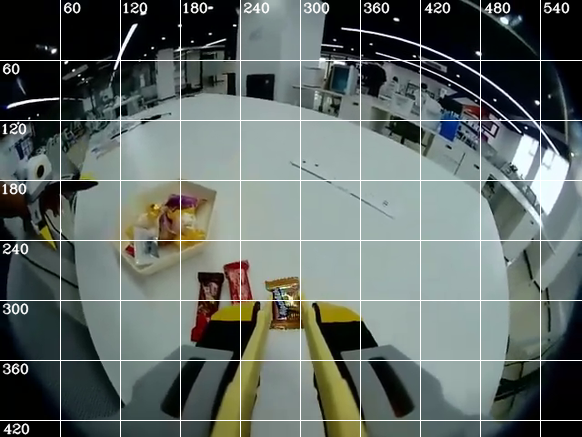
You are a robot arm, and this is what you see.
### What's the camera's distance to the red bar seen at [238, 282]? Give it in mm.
237 mm.

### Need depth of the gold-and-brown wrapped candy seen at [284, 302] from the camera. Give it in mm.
128 mm.

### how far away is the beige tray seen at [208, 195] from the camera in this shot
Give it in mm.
337 mm.

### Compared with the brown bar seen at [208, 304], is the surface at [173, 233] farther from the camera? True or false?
True.

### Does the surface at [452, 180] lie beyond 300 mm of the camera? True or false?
True.

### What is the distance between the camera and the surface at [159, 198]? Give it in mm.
339 mm.

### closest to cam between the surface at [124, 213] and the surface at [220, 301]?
The surface at [220, 301].

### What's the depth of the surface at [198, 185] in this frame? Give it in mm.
341 mm.

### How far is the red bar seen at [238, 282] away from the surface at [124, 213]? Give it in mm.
275 mm.

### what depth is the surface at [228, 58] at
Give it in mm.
2522 mm.

